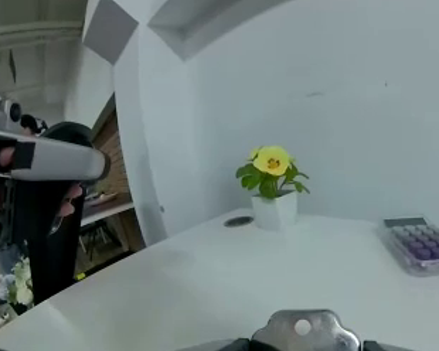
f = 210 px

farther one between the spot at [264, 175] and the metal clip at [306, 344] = spot at [264, 175]
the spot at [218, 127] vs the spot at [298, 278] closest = spot at [298, 278]
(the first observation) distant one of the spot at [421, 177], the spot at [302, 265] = spot at [421, 177]
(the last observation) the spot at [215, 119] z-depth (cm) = 80.2
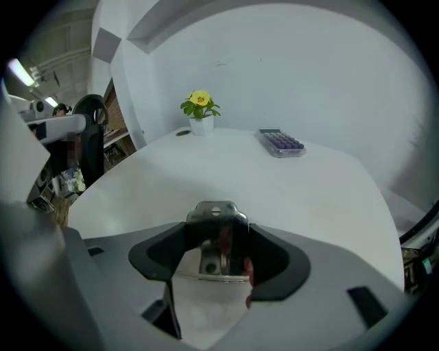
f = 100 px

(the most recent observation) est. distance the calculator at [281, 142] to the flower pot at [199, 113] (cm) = 25.5
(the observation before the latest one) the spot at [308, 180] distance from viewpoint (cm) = 54.0
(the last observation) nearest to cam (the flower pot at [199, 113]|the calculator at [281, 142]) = calculator
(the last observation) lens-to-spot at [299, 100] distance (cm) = 28.7
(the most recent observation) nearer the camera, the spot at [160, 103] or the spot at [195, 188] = spot at [195, 188]
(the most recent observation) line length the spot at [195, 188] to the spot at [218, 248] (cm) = 10.4
